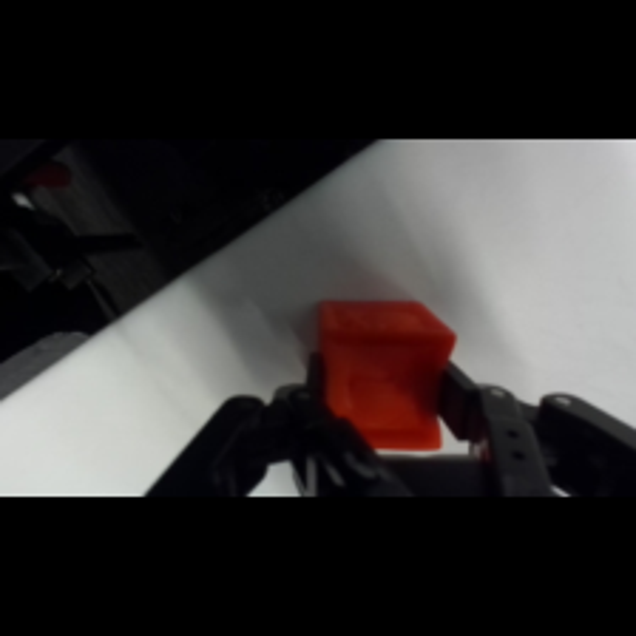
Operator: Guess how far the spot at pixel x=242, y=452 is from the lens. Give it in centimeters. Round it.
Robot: 10
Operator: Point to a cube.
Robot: x=381, y=370
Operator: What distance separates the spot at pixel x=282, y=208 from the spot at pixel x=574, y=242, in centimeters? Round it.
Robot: 15
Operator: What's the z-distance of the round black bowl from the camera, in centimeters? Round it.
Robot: Not found.
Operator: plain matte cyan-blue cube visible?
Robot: No.
